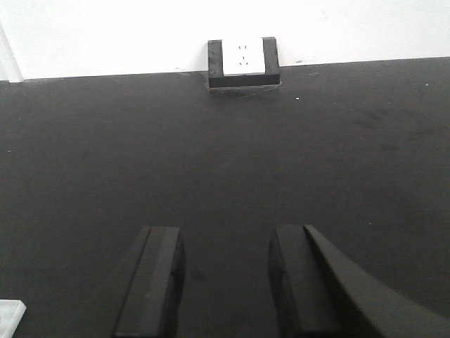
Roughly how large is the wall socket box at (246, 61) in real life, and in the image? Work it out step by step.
Physical span ≈ 14.4 cm
Edge pixels: (208, 64), (277, 60)
Span in the image = √((277 - 208)² + (64 - 60)²) = 69 px
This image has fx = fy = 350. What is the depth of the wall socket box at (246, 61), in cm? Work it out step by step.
Depth = focal length × physical span / span in the image = 350 × 14.4 / 69 = 73.0 cm
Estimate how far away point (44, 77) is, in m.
0.797
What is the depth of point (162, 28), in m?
0.740
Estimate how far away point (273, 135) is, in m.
0.583
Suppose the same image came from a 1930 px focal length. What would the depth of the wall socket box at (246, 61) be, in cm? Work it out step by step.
Depth = focal length × physical span / span in the image = 1930 × 14.4 / 69 = 402.8 cm
